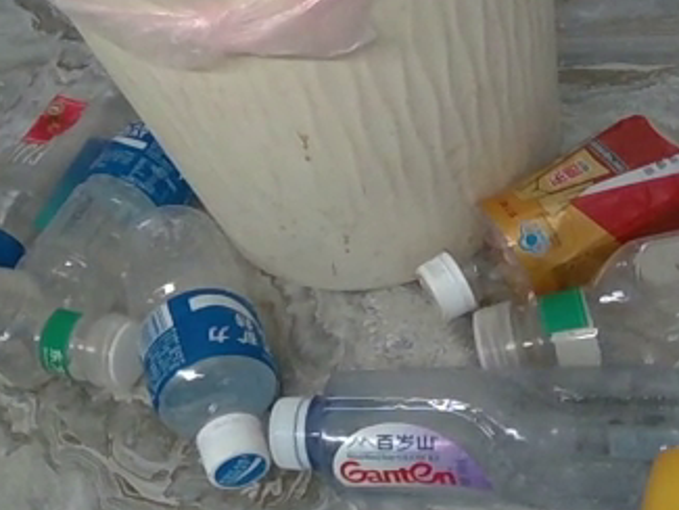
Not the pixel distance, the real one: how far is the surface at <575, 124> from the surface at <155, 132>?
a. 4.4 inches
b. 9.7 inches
b
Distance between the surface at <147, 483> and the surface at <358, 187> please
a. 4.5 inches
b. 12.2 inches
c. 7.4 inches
c
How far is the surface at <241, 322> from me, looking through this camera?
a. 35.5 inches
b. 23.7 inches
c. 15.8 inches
c
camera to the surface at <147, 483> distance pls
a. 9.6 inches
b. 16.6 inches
b
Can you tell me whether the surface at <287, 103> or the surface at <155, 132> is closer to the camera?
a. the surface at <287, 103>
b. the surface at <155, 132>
a
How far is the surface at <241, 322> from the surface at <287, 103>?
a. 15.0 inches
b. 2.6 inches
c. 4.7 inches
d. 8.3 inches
c
